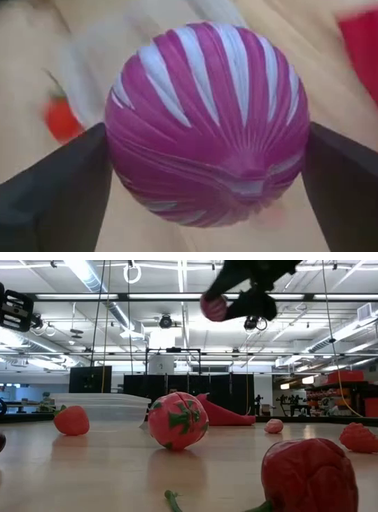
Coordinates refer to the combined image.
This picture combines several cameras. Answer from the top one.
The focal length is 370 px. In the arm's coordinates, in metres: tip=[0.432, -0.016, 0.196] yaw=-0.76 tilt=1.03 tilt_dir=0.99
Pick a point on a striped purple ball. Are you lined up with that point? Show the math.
Striped purple ball: at (208, 124)
Where the gripper would land, going straight down: (208, 133)
Offset right in the picture ≈ 0.005 m
Offset up in the picture ≈ -0.011 m (measured parallel to the ground, though from here the point appears above the landing spot)
Picture right, in the arm's axes = (cos(yaw), sin(yaw)) = (cos(-0.76), sin(-0.76)) = (0.725, -0.689)
Picture up, in the arm's axes = (-sin(yaw), cos(yaw)) = (0.689, 0.725)
Move = offset right × picture right + offset up × picture up = 0.005 × (0.725, -0.689) + (-0.011) × (0.689, 0.725) = (-0.004, -0.011) m
Goal = tip + move = (0.432, -0.016) + (-0.004, -0.011) = (0.428, -0.027) m
Length of the move = √((-0.004)² + (-0.011)²) = 0.012 m
Lined up (within 0.02 m)? 0.012 < 0.02, so yes
